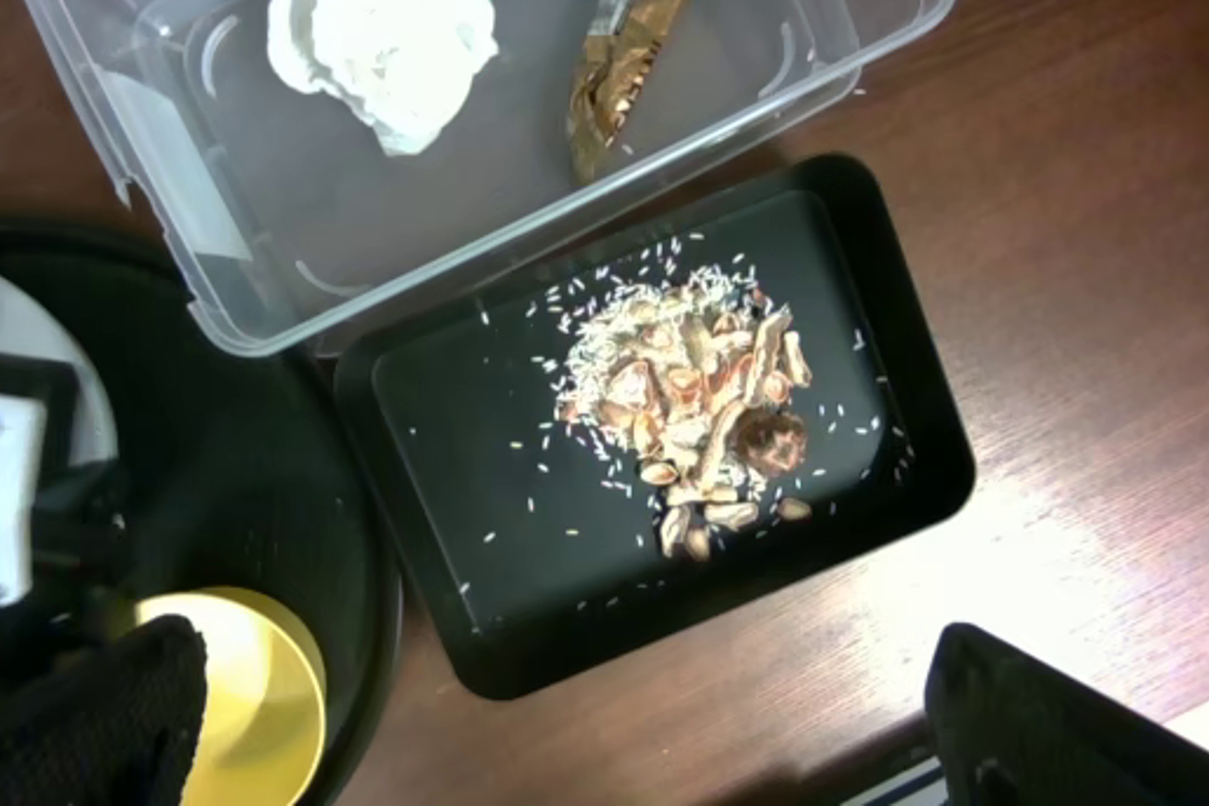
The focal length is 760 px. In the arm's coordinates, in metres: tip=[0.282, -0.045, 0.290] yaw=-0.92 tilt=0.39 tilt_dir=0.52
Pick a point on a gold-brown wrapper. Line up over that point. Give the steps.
Gold-brown wrapper: at (627, 34)
Where the gripper would land: (532, 428)
Gap right in the picture ≈ 0.042 m
Gap up in the picture ≈ 0.188 m
Picture right, in the arm's axes = (cos(yaw), sin(yaw)) = (cos(-0.92), sin(-0.92)) = (0.606, -0.796)
Picture up, in the arm's axes = (-sin(yaw), cos(yaw)) = (0.796, 0.606)
Move = gap right * picture right + gap up * picture up = 0.042 * (0.606, -0.796) + 0.188 * (0.796, 0.606) = (0.175, 0.080) m
New position = tip + move = (0.282, -0.045) + (0.175, 0.080) = (0.457, 0.035) m
Length of the move = sqrt(0.175^2 + 0.080^2) = 0.192 m
Lined up before moving (within 0.02 m)? 0.192 >= 0.02, so no
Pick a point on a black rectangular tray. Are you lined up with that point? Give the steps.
Black rectangular tray: at (550, 583)
Where the gripper would land: (532, 428)
Gap right in the picture ≈ 0.010 m
Gap up in the picture ≈ -0.082 m
Picture right, in the arm's axes = (cos(yaw), sin(yaw)) = (cos(-0.92), sin(-0.92)) = (0.606, -0.796)
Picture up, in the arm's axes = (-sin(yaw), cos(yaw)) = (0.796, 0.606)
Move = gap right * picture right + gap up * picture up = 0.010 * (0.606, -0.796) + (-0.082) * (0.796, 0.606) = (-0.059, -0.058) m
New position = tip + move = (0.282, -0.045) + (-0.059, -0.058) = (0.223, -0.103) m
Length of the move = sqrt((-0.059)^2 + (-0.058)^2) = 0.083 m
Lined up (within 0.02 m)? 0.083 >= 0.02, so no
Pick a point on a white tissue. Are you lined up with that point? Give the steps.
White tissue: at (383, 27)
Where the gripper would land: (532, 428)
Gap right in the picture ≈ -0.064 m
Gap up in the picture ≈ 0.173 m
Picture right, in the arm's axes = (cos(yaw), sin(yaw)) = (cos(-0.92), sin(-0.92)) = (0.606, -0.796)
Picture up, in the arm's axes = (-sin(yaw), cos(yaw)) = (0.796, 0.606)
Move = gap right * picture right + gap up * picture up = -0.064 * (0.606, -0.796) + 0.173 * (0.796, 0.606) = (0.099, 0.156) m
New position = tip + move = (0.282, -0.045) + (0.099, 0.156) = (0.381, 0.111) m
Length of the move = sqrt(0.099^2 + 0.156^2) = 0.185 m
Lined up (within 0.02 m)? 0.185 >= 0.02, so no
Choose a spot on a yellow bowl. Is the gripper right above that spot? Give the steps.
Yellow bowl: at (264, 734)
Where the gripper would land: (532, 428)
Gap right in the picture ≈ -0.136 m
Gap up in the picture ≈ -0.158 m
Picture right, in the arm's axes = (cos(yaw), sin(yaw)) = (cos(-0.92), sin(-0.92)) = (0.606, -0.796)
Picture up, in the arm's axes = (-sin(yaw), cos(yaw)) = (0.796, 0.606)
Move = gap right * picture right + gap up * picture up = -0.136 * (0.606, -0.796) + (-0.158) * (0.796, 0.606) = (-0.208, 0.013) m
New position = tip + move = (0.282, -0.045) + (-0.208, 0.013) = (0.074, -0.032) m
Length of the move = sqrt((-0.208)^2 + 0.013^2) = 0.208 m
Lined up (within 0.02 m)? 0.208 >= 0.02, so no
